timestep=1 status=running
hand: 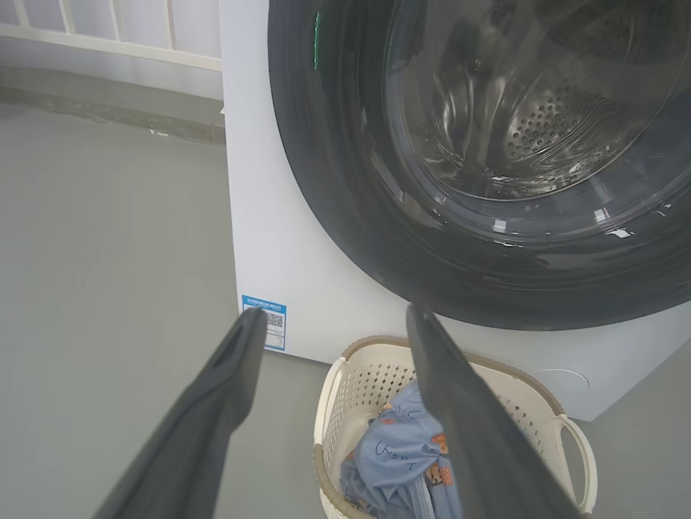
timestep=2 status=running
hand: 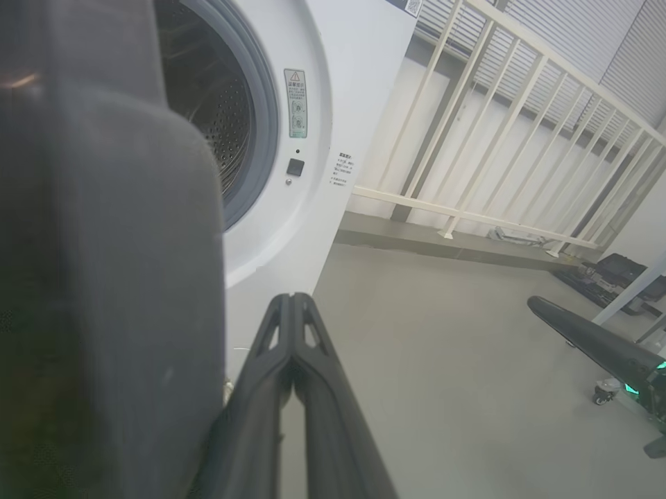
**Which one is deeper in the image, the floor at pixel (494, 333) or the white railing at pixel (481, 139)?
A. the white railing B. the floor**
A.

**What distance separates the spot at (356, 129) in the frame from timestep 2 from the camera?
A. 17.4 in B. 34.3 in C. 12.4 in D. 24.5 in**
A.

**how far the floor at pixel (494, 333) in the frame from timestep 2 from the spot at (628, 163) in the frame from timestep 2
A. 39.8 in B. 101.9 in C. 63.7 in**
C.

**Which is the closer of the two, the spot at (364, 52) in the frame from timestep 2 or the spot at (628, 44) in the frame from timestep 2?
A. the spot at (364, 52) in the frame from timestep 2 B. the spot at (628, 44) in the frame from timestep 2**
A.

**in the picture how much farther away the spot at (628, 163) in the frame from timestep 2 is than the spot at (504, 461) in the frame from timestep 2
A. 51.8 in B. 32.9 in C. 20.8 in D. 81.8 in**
A.

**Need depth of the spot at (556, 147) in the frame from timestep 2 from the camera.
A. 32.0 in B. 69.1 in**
B.

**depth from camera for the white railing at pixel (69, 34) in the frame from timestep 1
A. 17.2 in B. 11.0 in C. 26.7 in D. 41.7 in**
D.

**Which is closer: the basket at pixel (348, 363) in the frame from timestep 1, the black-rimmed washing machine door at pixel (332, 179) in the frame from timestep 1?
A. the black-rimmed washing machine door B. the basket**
A.

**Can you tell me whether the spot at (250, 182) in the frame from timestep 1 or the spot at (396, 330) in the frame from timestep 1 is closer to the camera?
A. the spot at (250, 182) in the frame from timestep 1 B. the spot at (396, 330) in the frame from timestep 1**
A.

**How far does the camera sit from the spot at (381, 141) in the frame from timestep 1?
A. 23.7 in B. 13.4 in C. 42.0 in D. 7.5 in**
B.

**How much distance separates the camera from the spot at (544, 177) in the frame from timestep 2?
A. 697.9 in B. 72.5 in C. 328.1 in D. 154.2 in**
B.

